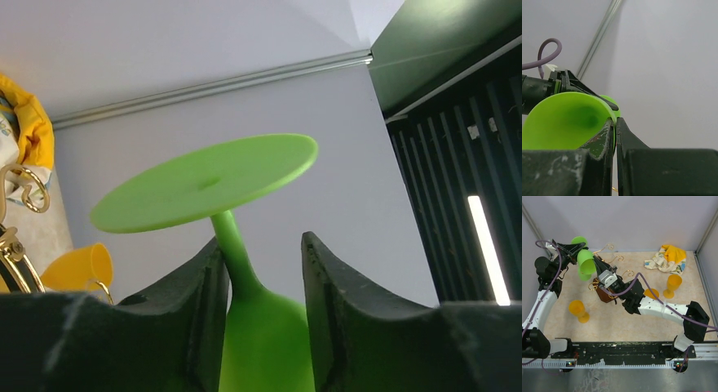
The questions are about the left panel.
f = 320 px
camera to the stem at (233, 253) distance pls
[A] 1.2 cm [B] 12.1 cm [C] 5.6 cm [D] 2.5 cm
B
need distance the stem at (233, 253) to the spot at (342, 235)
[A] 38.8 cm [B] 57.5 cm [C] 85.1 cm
C
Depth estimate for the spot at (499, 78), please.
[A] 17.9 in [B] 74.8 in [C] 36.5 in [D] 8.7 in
B
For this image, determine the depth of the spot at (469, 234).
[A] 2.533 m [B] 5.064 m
A
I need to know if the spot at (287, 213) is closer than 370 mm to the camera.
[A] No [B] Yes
A
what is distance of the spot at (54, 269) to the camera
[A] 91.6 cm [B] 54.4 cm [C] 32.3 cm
B
